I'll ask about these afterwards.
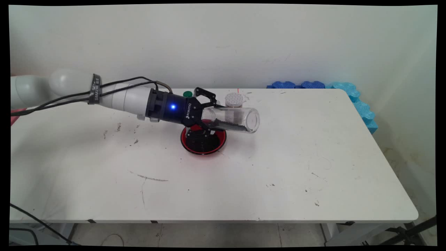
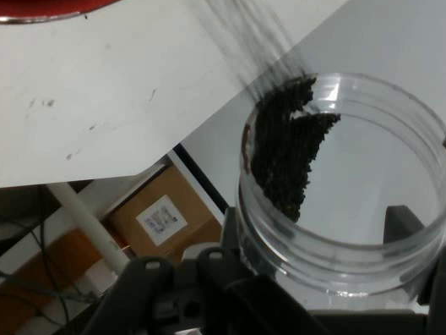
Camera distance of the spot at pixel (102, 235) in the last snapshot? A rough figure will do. 1.06 meters
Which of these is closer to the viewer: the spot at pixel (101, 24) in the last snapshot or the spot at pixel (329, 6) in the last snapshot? the spot at pixel (101, 24) in the last snapshot
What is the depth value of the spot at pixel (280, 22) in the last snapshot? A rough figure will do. 0.57 meters
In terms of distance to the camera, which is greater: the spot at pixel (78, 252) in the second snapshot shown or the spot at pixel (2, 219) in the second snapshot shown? the spot at pixel (2, 219) in the second snapshot shown
